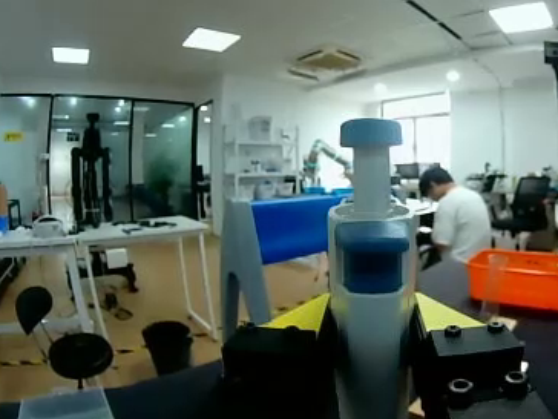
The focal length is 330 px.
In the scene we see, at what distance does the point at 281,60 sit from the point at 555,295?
15.088 feet

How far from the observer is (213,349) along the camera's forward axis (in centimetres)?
185.5

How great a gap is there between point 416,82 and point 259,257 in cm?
530.9

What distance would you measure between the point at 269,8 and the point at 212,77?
2682 mm

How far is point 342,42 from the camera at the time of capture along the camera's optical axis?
3.61 metres

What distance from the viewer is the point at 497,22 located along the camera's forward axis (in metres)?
2.31

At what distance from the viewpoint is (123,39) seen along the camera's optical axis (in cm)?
340.0

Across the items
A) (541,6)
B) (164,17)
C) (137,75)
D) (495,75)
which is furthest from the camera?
(137,75)

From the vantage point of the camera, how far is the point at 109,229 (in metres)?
1.75

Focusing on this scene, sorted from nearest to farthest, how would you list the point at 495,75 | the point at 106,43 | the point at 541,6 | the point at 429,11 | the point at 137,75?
the point at 541,6 → the point at 429,11 → the point at 106,43 → the point at 495,75 → the point at 137,75

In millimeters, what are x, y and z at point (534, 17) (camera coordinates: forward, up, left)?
(2012, 1875, -2364)

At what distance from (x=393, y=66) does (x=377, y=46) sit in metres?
0.73

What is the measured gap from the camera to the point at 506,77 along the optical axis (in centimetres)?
382.7

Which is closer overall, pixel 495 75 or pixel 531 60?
pixel 531 60

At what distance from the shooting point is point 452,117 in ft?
16.49

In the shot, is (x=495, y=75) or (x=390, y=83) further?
(x=390, y=83)

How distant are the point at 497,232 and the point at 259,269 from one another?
381.7 cm

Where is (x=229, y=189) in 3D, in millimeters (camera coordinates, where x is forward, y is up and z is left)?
(5042, 293, 783)

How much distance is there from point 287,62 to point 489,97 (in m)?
3.45

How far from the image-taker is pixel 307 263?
3581 mm

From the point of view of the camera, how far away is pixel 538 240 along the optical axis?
9.779 feet

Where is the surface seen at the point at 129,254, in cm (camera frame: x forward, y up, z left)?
(401.6, -61.6, 203.1)
